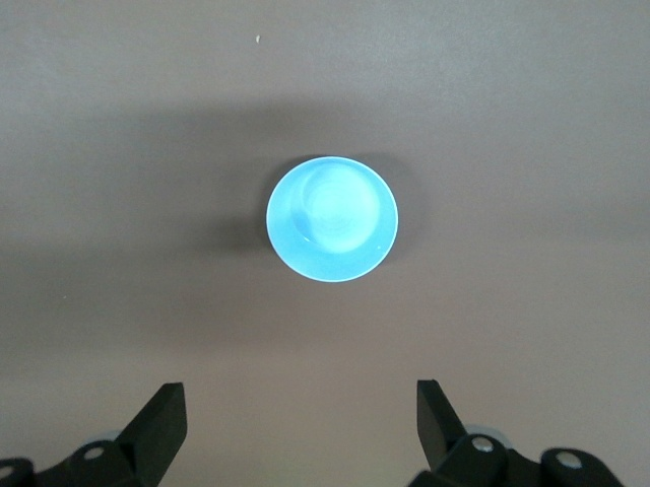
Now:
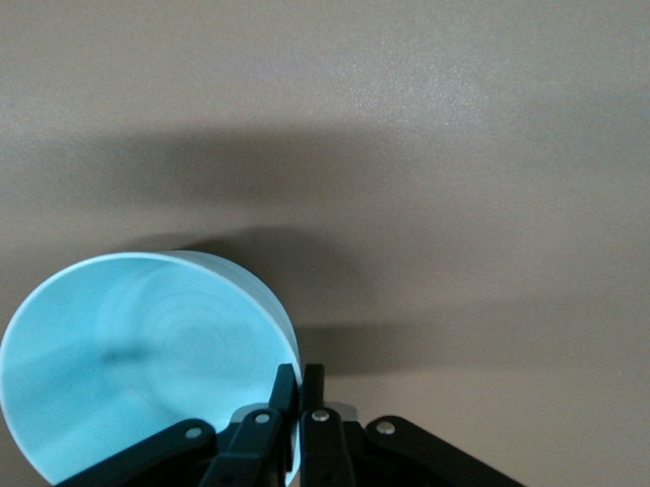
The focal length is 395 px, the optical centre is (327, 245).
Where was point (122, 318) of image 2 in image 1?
[300, 195]
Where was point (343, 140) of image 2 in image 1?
[409, 115]
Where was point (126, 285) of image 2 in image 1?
[305, 179]
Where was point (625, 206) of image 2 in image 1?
[534, 149]
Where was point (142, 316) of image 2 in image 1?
[309, 194]
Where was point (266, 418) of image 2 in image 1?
on the gripper
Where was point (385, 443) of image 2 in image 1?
on the gripper
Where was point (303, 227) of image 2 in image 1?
[387, 154]
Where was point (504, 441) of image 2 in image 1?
[475, 264]
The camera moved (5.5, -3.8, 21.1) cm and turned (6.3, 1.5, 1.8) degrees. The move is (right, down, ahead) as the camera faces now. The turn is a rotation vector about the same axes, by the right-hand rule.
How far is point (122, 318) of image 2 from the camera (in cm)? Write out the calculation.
In image 1: (300, 195)
Lens distortion: small
Without the rotation = (300, 195) rotated by (-6.3, -1.5, -1.8) degrees = (289, 240)
Parallax in x = 289 − 122 = 167 px
Pixels from centre = 289 − 327 = -38 px
Depth = (focal length × move right − pixels from centre × move ahead) ÷ parallax = (395 × 5.5 − (-38) × 21.1) ÷ 167 = (2172.5 − (-801.8)) ÷ 167 = 2974.3 ÷ 167 = 17.8 cm
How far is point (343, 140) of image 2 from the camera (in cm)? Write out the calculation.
In image 1: (409, 115)
Lens distortion: small
Without the rotation = (409, 115) rotated by (-6.3, -1.5, -1.8) degrees = (393, 160)
Parallax in x = 393 − 343 = 50 px
Pixels from centre = 393 − 327 = 66 px
Depth = (focal length × move right − pixels from centre × move ahead) ÷ parallax = (395 × 5.5 − 66 × 21.1) ÷ 50 = (2172.5 − 1392.6) ÷ 50 = 779.9 ÷ 50 = 15.6 cm
